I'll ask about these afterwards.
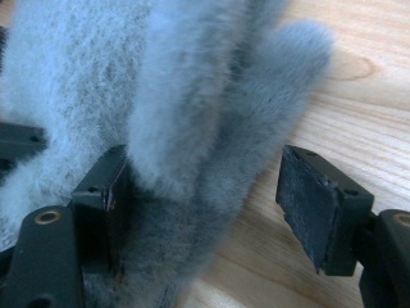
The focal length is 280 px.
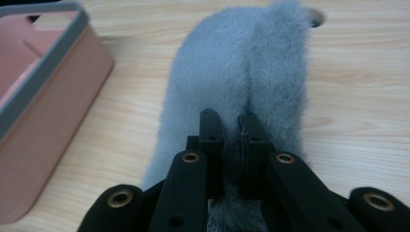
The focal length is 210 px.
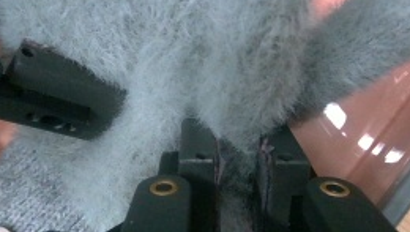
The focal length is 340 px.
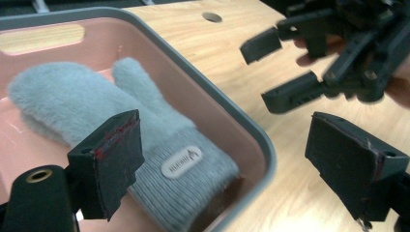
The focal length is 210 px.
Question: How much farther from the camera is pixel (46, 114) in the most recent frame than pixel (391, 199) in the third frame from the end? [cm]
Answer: 11.2 centimetres

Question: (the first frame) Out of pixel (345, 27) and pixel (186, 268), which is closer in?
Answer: Pixel (186, 268)

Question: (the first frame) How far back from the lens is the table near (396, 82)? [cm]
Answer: 12.3 centimetres

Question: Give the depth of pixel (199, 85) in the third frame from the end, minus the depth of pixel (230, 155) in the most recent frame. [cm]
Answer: -8.9 centimetres

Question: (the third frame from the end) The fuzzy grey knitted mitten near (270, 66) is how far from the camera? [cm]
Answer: 11.5 centimetres

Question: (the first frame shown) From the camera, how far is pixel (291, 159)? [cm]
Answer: 8.9 centimetres

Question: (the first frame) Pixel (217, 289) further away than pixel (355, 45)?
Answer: Nope

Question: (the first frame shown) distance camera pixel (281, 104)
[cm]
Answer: 10.2 centimetres

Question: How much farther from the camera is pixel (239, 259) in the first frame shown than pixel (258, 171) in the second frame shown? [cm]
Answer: 3.3 centimetres

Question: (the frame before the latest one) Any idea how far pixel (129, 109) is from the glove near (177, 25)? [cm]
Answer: 3.5 centimetres

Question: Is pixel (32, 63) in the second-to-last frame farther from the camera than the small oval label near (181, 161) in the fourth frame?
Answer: Nope

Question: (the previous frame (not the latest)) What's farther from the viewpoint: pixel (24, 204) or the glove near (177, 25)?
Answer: Pixel (24, 204)

